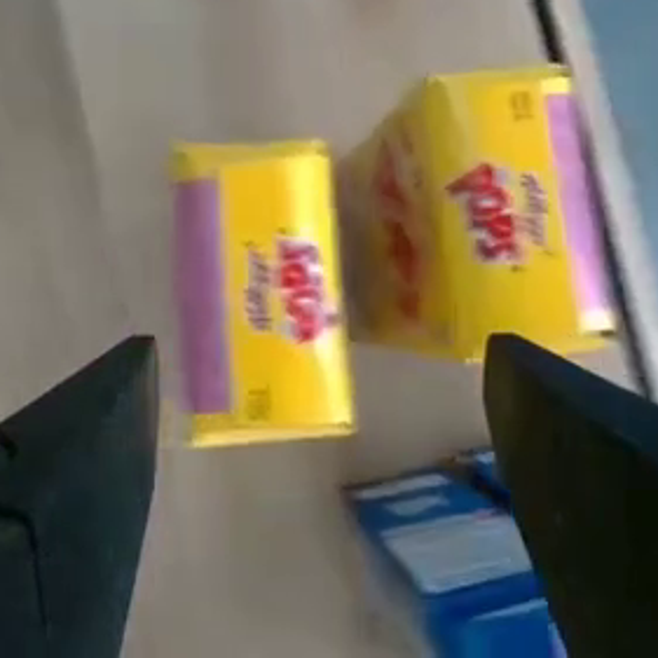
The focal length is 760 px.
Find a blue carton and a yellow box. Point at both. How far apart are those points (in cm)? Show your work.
Blue carton: at (453, 572), depth: about 19.3 cm
Yellow box: at (256, 214), depth: about 17.3 cm
Offset in the image plane: about 10.3 cm
Depth offset = 19.3 - 17.3 = 2.0 cm
Distance = sqrt(offset in the image plane^2 + depth offset^2) = sqrt(10.3^2 + 2.0^2) = 10.5 cm
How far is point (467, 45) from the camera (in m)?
0.312
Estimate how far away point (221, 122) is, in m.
0.302
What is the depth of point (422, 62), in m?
0.310
